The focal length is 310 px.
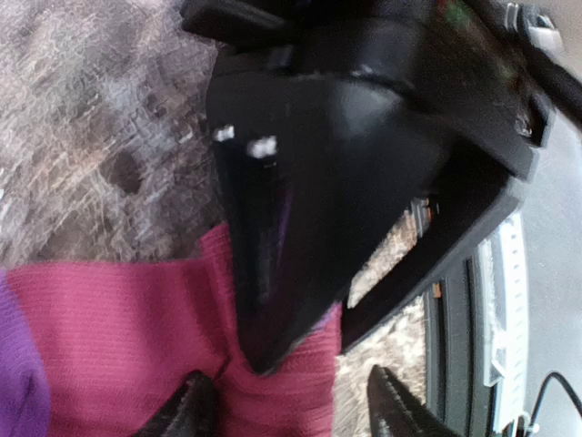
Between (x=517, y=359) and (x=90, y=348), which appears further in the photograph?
(x=517, y=359)

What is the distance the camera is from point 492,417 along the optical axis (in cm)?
16.1

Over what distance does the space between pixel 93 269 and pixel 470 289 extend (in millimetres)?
189

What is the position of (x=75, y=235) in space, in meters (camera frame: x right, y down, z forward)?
(-0.069, 0.005, 0.087)

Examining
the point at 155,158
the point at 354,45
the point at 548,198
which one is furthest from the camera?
the point at 548,198

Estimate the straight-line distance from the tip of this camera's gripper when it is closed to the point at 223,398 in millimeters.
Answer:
23

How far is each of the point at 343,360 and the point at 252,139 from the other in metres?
0.10

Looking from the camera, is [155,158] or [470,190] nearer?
[470,190]

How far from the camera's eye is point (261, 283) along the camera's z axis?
8.5 cm

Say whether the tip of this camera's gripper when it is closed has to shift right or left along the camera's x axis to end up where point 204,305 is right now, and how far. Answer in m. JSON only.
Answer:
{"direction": "left", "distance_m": 0.027}

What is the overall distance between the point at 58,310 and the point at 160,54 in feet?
0.33

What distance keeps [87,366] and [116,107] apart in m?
0.09

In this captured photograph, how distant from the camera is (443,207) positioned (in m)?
0.07

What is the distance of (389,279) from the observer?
83mm

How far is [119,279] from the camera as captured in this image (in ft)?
0.29

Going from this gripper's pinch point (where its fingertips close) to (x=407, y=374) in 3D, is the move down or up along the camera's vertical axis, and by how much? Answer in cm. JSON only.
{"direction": "down", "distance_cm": 2.2}

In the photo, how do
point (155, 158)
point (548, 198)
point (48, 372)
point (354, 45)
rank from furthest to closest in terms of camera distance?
point (548, 198) > point (155, 158) > point (48, 372) > point (354, 45)

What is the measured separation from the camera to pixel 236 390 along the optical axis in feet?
0.28

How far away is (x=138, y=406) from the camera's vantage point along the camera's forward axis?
77 millimetres

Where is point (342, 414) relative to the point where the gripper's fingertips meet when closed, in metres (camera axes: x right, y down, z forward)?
(0.023, 0.030, 0.023)

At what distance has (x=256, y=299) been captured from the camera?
8.4 cm

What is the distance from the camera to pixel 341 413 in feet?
0.38

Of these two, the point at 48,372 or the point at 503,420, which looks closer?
the point at 48,372

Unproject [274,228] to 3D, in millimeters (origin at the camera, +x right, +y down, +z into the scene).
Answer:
(-3, 2, 86)

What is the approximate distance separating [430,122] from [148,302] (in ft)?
0.29

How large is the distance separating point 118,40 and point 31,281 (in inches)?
3.80

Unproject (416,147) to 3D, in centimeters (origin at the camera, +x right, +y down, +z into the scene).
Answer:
(1.7, -0.9, 3.7)
